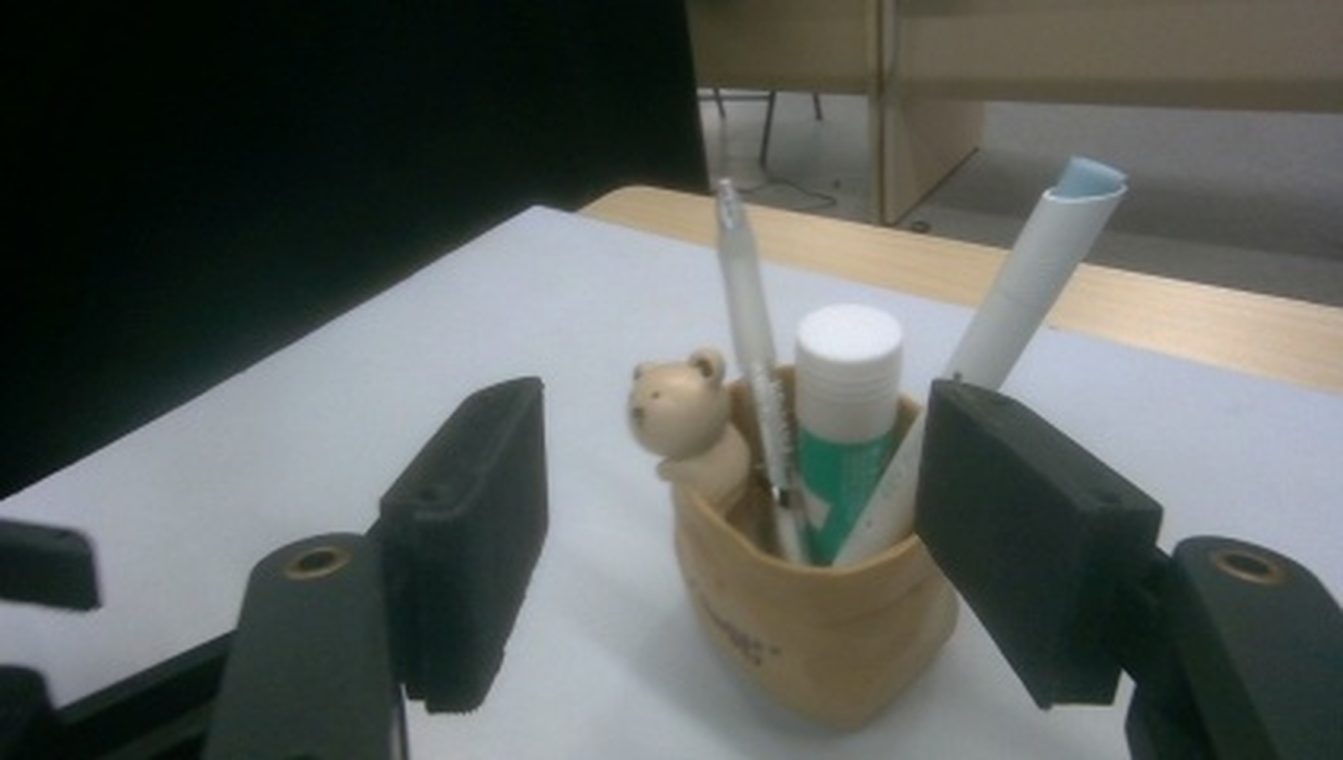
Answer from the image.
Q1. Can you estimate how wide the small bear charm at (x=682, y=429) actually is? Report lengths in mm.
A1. My estimate is 23 mm.

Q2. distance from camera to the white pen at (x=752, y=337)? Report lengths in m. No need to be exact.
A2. Maybe 0.20 m.

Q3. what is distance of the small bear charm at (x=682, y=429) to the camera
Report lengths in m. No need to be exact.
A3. Approximately 0.17 m.

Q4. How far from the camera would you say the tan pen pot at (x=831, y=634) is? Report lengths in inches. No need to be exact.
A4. Roughly 7 in.

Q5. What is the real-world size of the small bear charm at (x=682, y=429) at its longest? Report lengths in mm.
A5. That's around 36 mm.

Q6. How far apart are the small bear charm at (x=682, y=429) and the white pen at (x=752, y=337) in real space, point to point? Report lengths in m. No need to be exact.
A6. Looks like 0.04 m.

